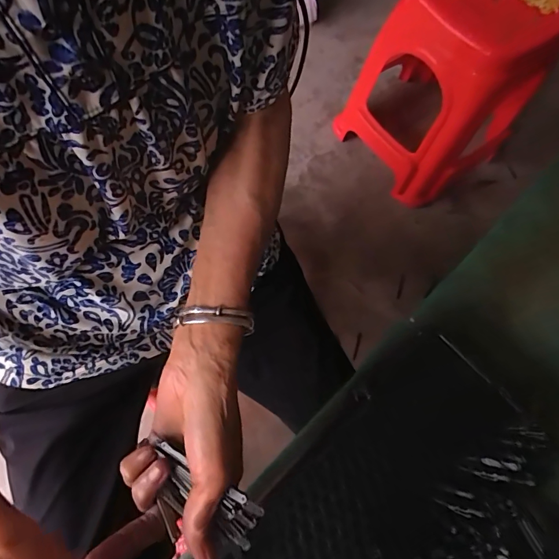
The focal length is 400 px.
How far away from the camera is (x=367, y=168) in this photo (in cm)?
119.1

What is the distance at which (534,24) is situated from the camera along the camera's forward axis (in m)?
0.806

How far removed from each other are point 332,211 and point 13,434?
897 millimetres

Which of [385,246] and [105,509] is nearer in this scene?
[105,509]

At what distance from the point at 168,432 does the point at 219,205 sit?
179 millimetres

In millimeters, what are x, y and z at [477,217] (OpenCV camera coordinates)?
(508, -166, 1054)

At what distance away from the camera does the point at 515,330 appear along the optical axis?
1.539 ft

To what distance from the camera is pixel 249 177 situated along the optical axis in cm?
32.6

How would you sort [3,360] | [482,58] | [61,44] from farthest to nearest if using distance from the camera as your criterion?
[482,58] → [3,360] → [61,44]

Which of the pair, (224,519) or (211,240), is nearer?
(224,519)

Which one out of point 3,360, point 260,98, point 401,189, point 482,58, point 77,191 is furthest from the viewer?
point 401,189

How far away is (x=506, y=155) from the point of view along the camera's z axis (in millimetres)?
1220

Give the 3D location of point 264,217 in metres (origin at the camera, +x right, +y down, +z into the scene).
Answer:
(-0.014, -0.052, 0.328)

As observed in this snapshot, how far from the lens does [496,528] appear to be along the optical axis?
325 millimetres

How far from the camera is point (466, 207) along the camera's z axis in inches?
42.85

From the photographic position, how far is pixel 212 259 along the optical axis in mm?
307

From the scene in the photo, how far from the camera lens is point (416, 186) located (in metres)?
1.090

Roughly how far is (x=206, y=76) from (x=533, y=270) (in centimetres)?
42.8

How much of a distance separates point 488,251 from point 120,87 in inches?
17.00

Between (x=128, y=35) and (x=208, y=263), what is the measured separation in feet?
0.537

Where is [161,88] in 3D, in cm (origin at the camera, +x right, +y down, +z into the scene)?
(-7.2, -11.7, 22.9)

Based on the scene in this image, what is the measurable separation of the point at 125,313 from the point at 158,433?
0.128 meters

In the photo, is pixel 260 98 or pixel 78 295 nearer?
pixel 260 98
